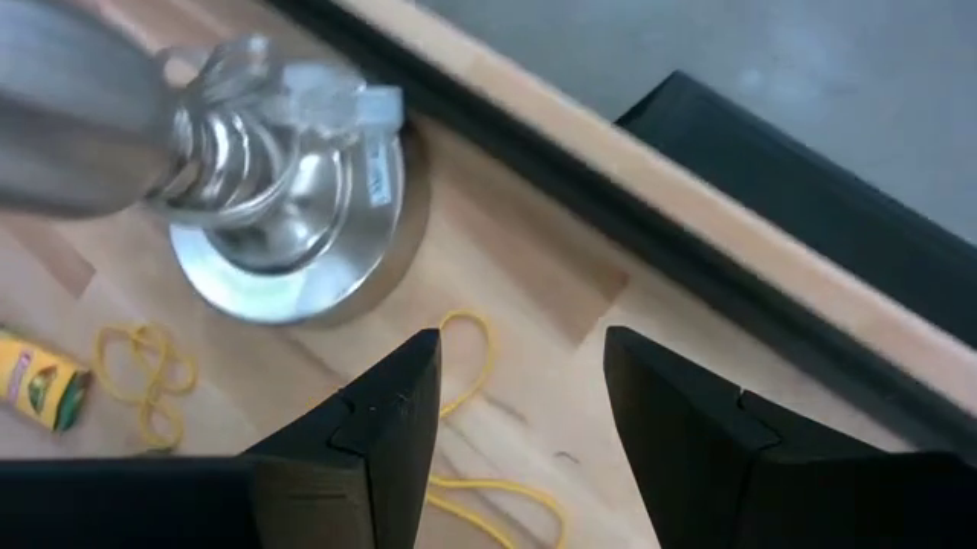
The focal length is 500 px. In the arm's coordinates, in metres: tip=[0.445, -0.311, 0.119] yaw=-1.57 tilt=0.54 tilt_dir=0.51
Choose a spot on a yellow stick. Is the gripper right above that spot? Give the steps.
Yellow stick: pixel (32, 380)
Spot straight below the gripper: (583, 340)
Error right in the picture ≈ -0.302 m
Error up in the picture ≈ -0.026 m
Picture right, in the arm's axes = (cos(yaw), sin(yaw)) = (cos(-1.57), sin(-1.57)) = (0.001, -1.000)
Picture up, in the arm's axes = (-sin(yaw), cos(yaw)) = (1.000, 0.001)
Move = error right × picture right + error up × picture up = -0.302 × (0.001, -1.000) + (-0.026) × (1.000, 0.001) = (-0.026, 0.302) m
Target = tip + move = (0.445, -0.311) + (-0.026, 0.302) = (0.419, -0.009) m
Length of the move = √((-0.026)² + 0.302²) = 0.303 m
Lined up (within 0.02 m)? 0.303 ≥ 0.02, so no
